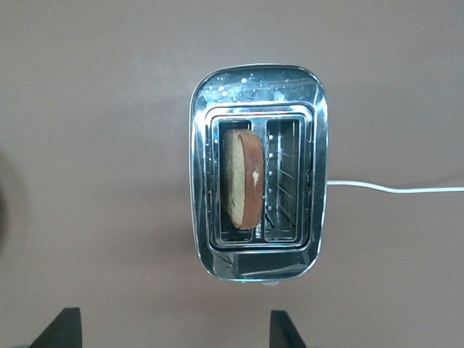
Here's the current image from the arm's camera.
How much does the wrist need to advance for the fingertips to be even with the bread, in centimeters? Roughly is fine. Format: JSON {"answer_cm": 16}
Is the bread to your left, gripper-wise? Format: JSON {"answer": false}
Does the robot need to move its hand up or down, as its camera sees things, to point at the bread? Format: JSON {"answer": "up"}
